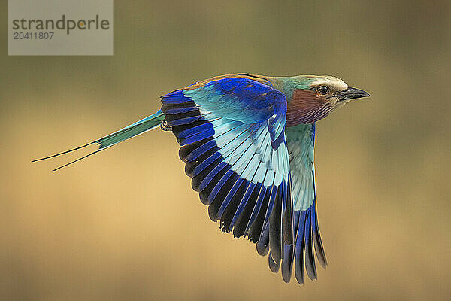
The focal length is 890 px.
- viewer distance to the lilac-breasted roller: 0.95 m.
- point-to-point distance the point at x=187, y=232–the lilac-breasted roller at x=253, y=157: 0.45 m.
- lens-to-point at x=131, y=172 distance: 1.36 m.
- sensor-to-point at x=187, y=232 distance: 1.37 m.
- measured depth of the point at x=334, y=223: 1.37 m.
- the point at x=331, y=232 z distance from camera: 1.36 m.
